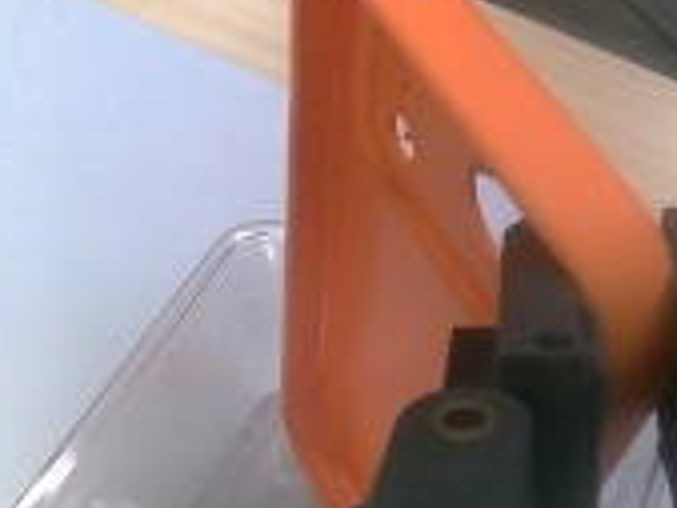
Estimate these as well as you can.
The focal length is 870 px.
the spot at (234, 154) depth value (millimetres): 290
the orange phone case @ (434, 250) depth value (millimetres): 124
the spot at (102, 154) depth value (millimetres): 290
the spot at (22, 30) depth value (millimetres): 320
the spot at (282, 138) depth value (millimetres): 293
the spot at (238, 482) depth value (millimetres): 202
